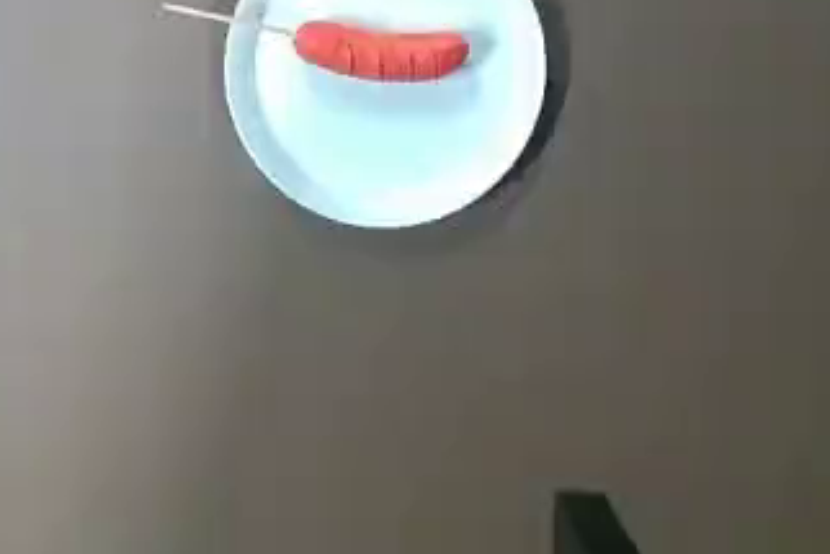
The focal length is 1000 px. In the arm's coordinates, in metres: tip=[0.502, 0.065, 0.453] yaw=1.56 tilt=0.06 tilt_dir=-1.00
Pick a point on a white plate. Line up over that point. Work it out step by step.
White plate: pixel (364, 153)
Going straight down, the gripper lands at: (343, 133)
Offset right in the image ≈ 0.012 m
Offset up in the image ≈ -0.012 m
Image right, in the arm's axes = (cos(yaw), sin(yaw)) = (cos(1.56), sin(1.56)) = (0.011, 1.000)
Image up, in the arm's axes = (-sin(yaw), cos(yaw)) = (-1.000, 0.011)
Move = offset right × image right + offset up × image up = 0.012 × (0.011, 1.000) + (-0.012) × (-1.000, 0.011) = (0.012, 0.012) m
Goal = tip + move = (0.502, 0.065) + (0.012, 0.012) = (0.514, 0.077) m
Length of the move = √(0.012² + 0.012²) = 0.017 m
Lined up before moving (within 0.02 m)? 0.017 < 0.02, so yes
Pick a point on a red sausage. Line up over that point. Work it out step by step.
Red sausage: pixel (349, 50)
Going straight down, the gripper lands at: (343, 133)
Offset right in the image ≈ 0.004 m
Offset up in the image ≈ 0.051 m
Image right, in the arm's axes = (cos(yaw), sin(yaw)) = (cos(1.56), sin(1.56)) = (0.011, 1.000)
Image up, in the arm's axes = (-sin(yaw), cos(yaw)) = (-1.000, 0.011)
Move = offset right × image right + offset up × image up = 0.004 × (0.011, 1.000) + 0.051 × (-1.000, 0.011) = (-0.051, 0.005) m
Goal = tip + move = (0.502, 0.065) + (-0.051, 0.005) = (0.451, 0.070) m
Length of the move = √((-0.051)² + 0.005²) = 0.051 m
Lined up before moving (within 0.02 m)? 0.051 ≥ 0.02, so no
